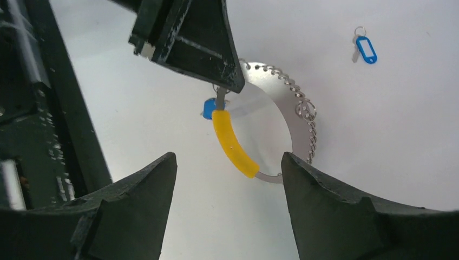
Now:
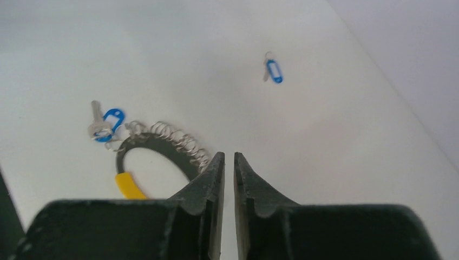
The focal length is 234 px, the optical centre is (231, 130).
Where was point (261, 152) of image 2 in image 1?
[350, 146]
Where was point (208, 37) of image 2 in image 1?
[286, 17]
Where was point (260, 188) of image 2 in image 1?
on the gripper
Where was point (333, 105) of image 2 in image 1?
[448, 89]
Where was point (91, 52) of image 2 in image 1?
hidden
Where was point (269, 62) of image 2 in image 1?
[359, 38]
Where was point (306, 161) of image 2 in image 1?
[408, 159]
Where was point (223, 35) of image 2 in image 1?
[303, 12]
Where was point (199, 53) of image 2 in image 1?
[277, 36]
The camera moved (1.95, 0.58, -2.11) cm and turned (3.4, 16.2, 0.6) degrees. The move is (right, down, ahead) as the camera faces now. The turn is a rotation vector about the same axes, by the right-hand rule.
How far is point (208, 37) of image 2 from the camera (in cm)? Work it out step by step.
Same point in image 1: (286, 17)
Lens distortion: small
Corrected for the turn = (286, 17) rotated by (-3.4, -16.2, -0.6) degrees = (217, 36)
Disparity in x = 217 − 208 = 9 px, too small to triangulate
Depth by eye ≈ 40.4 cm
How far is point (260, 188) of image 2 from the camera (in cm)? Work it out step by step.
Same point in image 1: it moves with the camera, so can't triangulate
Depth by eye ≈ 8.8 cm
